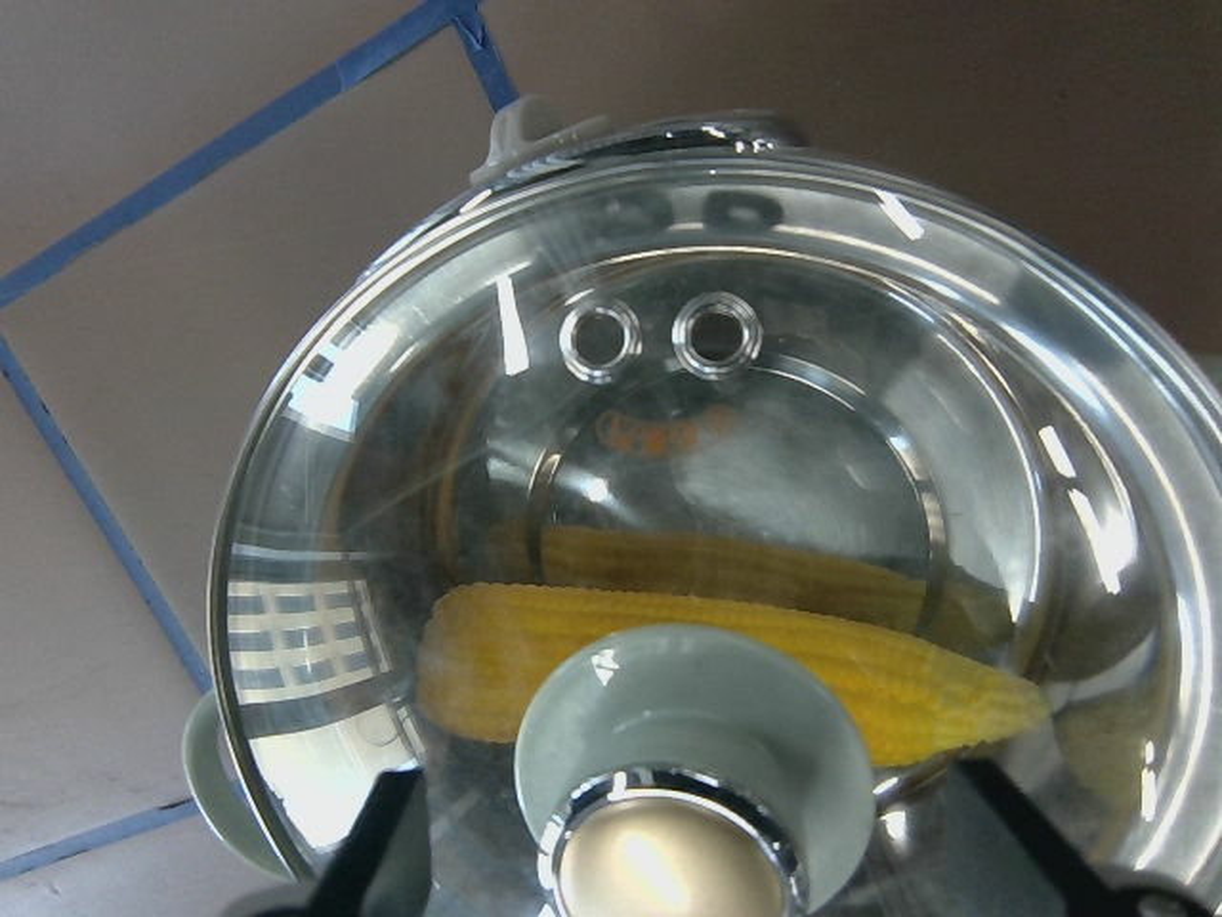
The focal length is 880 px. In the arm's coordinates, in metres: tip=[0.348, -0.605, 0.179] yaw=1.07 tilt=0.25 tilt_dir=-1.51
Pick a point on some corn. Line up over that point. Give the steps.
Corn: pixel (863, 675)
Going straight down, the gripper lands at: (682, 784)
Offset right in the image ≈ 0.037 m
Offset up in the image ≈ -0.018 m (as if seen from straight overhead; perspective puts the point's pixel above the landing spot)
Image right, in the arm's axes = (cos(yaw), sin(yaw)) = (cos(1.07), sin(1.07)) = (0.480, 0.877)
Image up, in the arm's axes = (-sin(yaw), cos(yaw)) = (-0.877, 0.480)
Move = offset right × image right + offset up × image up = 0.037 × (0.480, 0.877) + (-0.018) × (-0.877, 0.480) = (0.034, 0.024) m
New position = tip + move = (0.348, -0.605) + (0.034, 0.024) = (0.382, -0.581) m
Distance to move = √(0.034² + 0.024²) = 0.042 m
Lined up before moving (within 0.02 m)? 0.042 ≥ 0.02, so no
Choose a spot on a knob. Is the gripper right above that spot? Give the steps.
Knob: pixel (671, 849)
Going straight down, the gripper lands at: (682, 784)
Offset right in the image ≈ 0.002 m
Offset up in the image ≈ 0.008 m (as if seen from straight overhead; perspective puts the point's pixel below the landing spot)
Image right, in the arm's axes = (cos(yaw), sin(yaw)) = (cos(1.07), sin(1.07)) = (0.480, 0.877)
Image up, in the arm's axes = (-sin(yaw), cos(yaw)) = (-0.877, 0.480)
Move = offset right × image right + offset up × image up = 0.002 × (0.480, 0.877) + 0.008 × (-0.877, 0.480) = (-0.006, 0.006) m
New position = tip + move = (0.348, -0.605) + (-0.006, 0.006) = (0.342, -0.599) m
Distance to move = √((-0.006)² + 0.006²) = 0.008 m
Lined up (within 0.02 m)? 0.008 < 0.02, so yes
